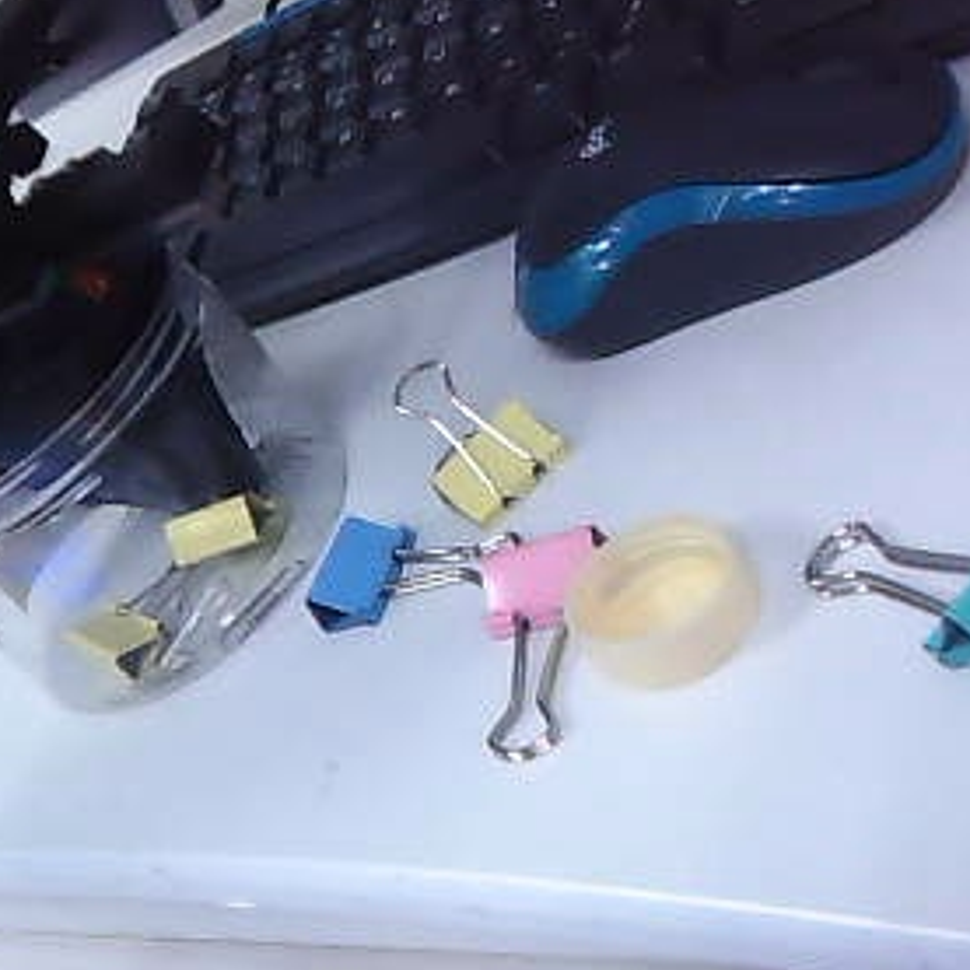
To move the blue computer mouse away from the middle of the image, do I slide it right or left? -> Right
Suppose a half-photo thumbnail must include the blue computer mouse. Which half, right or left, should it show? -> Right
